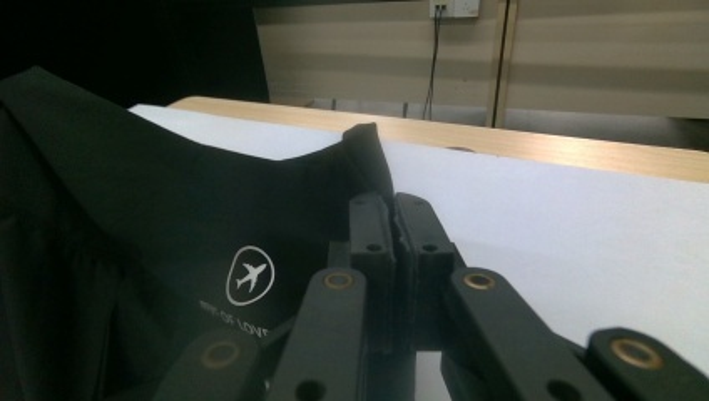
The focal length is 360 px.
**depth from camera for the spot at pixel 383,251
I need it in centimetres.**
The camera is 7.9 centimetres from the spot at pixel 383,251.

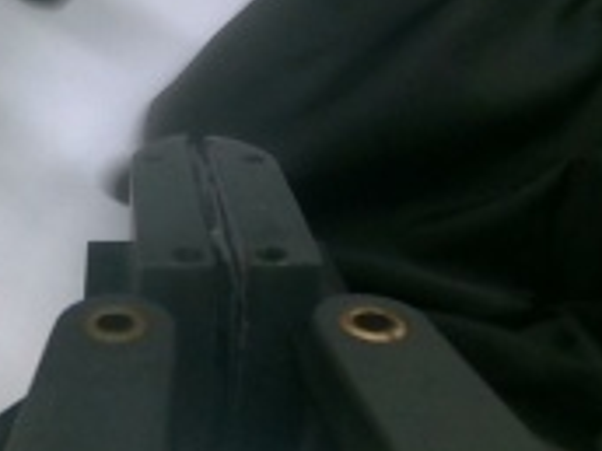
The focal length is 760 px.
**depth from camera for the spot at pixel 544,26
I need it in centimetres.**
The camera is 24.8 centimetres from the spot at pixel 544,26.

